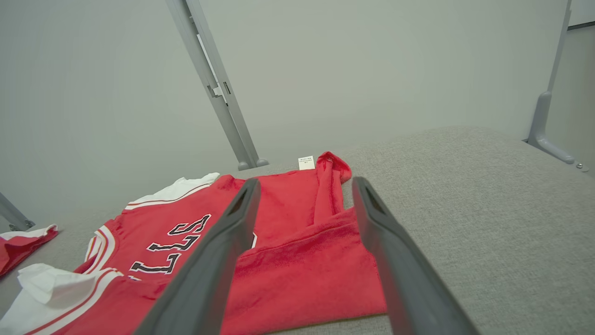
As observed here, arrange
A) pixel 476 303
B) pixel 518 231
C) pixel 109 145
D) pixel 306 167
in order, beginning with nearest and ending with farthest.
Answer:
pixel 476 303
pixel 518 231
pixel 306 167
pixel 109 145

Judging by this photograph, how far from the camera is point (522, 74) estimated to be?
646mm

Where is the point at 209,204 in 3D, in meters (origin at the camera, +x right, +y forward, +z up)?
(-0.125, 0.325, -0.053)

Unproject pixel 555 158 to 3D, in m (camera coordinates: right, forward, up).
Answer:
(0.346, 0.291, 0.012)

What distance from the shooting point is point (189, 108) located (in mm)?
701

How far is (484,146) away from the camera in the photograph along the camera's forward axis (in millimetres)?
339

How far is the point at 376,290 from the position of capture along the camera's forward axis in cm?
17.9

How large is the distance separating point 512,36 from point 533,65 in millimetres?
121

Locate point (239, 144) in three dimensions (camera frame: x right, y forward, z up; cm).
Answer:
(-19.4, 76.2, 7.4)

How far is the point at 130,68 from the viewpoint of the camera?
64.2 cm

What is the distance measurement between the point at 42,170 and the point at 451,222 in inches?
49.06

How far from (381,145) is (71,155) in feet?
3.334

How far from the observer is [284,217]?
0.286 metres

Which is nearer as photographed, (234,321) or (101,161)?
(234,321)

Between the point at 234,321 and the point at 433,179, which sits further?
the point at 433,179

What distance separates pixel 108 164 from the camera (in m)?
0.796

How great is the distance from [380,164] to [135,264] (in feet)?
1.172

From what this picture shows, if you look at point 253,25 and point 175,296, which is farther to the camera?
point 253,25

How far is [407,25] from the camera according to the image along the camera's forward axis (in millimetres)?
584

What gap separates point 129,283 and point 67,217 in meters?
0.428

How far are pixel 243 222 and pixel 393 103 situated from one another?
709 mm

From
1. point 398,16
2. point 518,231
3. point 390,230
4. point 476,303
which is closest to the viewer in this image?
point 390,230

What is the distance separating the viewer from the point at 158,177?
82.6 centimetres
